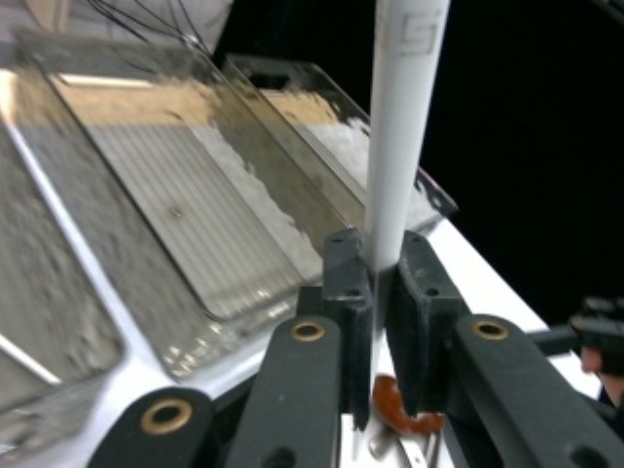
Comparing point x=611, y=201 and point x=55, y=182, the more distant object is point x=611, y=201.
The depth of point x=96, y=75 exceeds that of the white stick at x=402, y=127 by 30.1 centimetres.
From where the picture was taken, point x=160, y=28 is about 173.2 centimetres away.
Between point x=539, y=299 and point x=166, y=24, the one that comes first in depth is point x=539, y=299.
